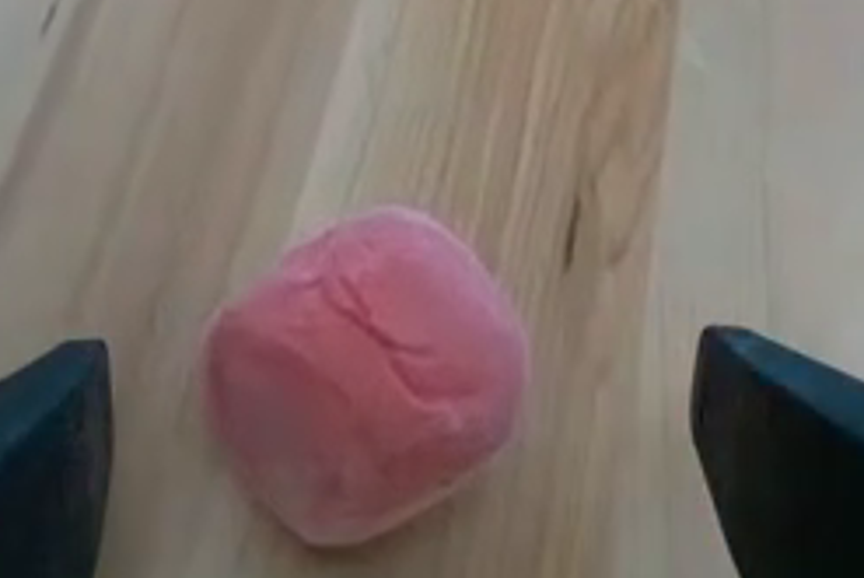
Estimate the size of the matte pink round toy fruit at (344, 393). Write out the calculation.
True span ≈ 3.2 cm
Endpoints: (245, 481), (484, 271)
Span in pixels = √((484 - 245)² + (481 - 271)²) = 318 px
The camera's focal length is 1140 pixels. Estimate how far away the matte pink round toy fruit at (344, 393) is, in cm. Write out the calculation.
Depth = focal length · true span / span in pixels = 1140 · 3.2 / 318 = 11.5 cm
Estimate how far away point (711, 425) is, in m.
0.102
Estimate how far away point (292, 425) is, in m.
0.106
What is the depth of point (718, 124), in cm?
15.1
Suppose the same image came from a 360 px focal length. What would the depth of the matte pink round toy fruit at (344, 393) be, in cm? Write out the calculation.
Depth = focal length · true span / span in pixels = 360 · 3.2 / 318 = 3.6 cm
